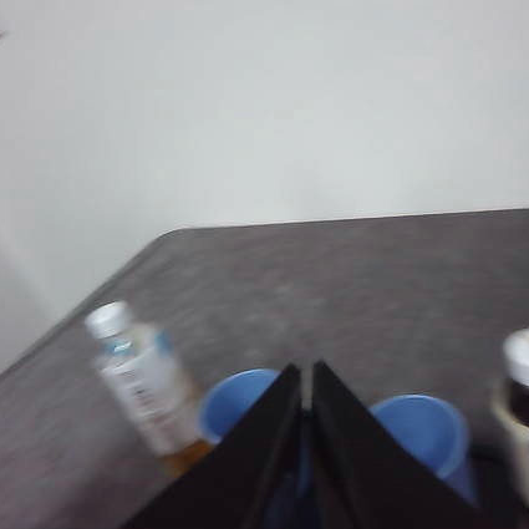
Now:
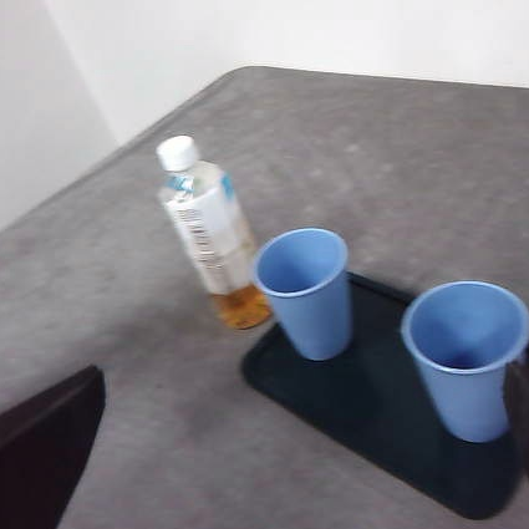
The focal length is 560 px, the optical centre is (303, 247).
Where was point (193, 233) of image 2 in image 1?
[136, 394]
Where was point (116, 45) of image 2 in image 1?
[47, 226]
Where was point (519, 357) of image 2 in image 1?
[462, 463]
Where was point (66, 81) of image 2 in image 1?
out of view
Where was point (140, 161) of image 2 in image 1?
[77, 333]
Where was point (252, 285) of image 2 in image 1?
[200, 440]
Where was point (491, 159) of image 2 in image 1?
[409, 280]
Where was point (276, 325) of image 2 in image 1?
hidden
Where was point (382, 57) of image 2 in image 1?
[298, 205]
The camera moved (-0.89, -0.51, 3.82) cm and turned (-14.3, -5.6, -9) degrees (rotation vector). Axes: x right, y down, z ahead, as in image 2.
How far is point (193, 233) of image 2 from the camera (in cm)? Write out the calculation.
In image 1: (136, 394)
Lens distortion: small
Corrected for the turn = (136, 394) rotated by (14.3, 5.6, 9) degrees = (189, 228)
Disparity in y = 228 - 233 = -5 px, too small to triangulate
Depth ~ 50.3 cm
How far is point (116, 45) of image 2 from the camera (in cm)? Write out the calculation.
In image 1: (47, 226)
Lens distortion: small
Corrected for the turn = (47, 226) rotated by (14.3, 5.6, 9) degrees = (117, 49)
Disparity in y = 49 - 45 = 4 px, too small to triangulate
Depth ~ 125.0 cm
